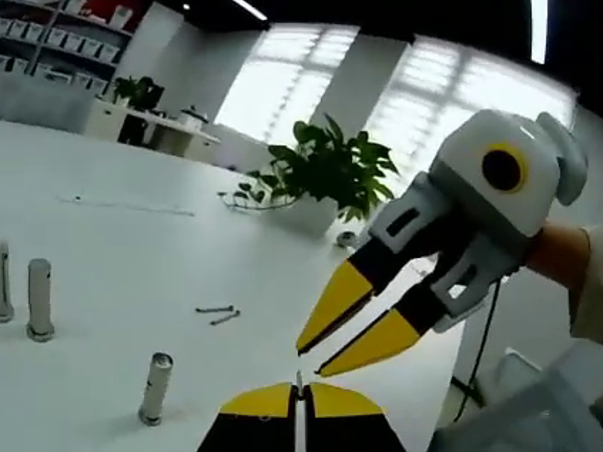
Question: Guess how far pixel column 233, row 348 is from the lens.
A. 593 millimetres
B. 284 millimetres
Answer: B

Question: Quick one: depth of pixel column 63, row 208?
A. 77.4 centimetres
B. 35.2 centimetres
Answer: B

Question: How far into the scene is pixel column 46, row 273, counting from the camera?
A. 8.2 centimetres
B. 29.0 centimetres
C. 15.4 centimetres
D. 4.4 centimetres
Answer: C

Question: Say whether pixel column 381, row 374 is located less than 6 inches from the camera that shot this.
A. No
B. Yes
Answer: A

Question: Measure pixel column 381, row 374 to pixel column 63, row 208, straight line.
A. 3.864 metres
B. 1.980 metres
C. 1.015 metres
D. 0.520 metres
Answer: D

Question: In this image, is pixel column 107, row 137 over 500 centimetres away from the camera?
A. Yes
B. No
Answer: B

